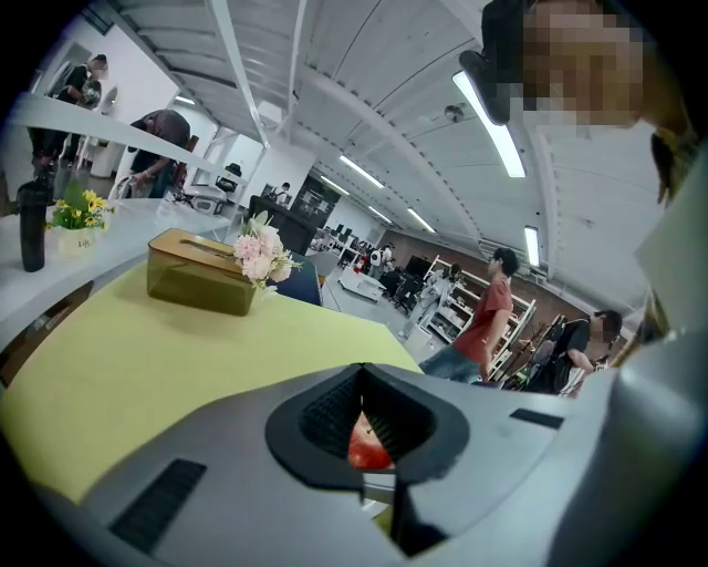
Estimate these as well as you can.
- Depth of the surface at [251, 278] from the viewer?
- 0.25m
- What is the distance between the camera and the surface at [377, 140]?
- 2.63m
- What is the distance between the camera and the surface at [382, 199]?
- 4.83m
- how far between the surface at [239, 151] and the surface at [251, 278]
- 5.88m
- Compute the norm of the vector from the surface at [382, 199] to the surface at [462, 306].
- 3.85m
